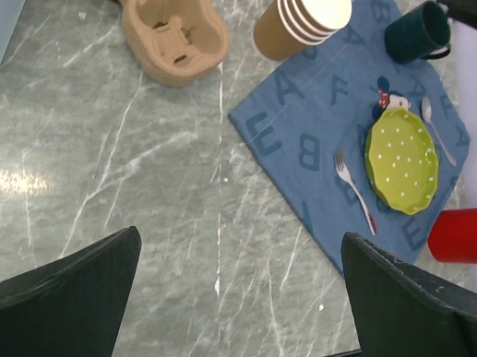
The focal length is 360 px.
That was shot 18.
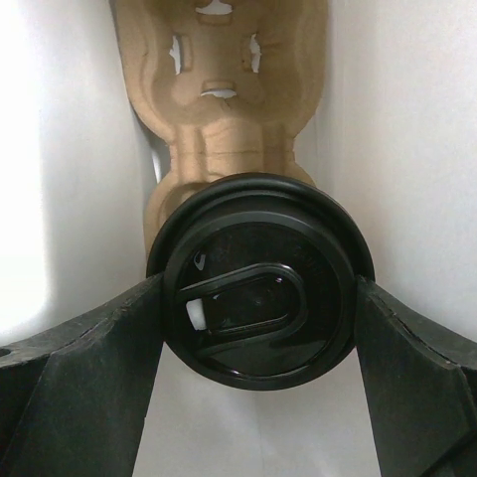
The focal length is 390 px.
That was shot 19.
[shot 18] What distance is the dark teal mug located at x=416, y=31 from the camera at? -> 63.9 centimeters
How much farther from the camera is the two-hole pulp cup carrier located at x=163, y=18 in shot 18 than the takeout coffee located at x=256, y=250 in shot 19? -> 29.6 centimeters
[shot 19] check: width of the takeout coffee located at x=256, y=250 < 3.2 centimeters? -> Nope
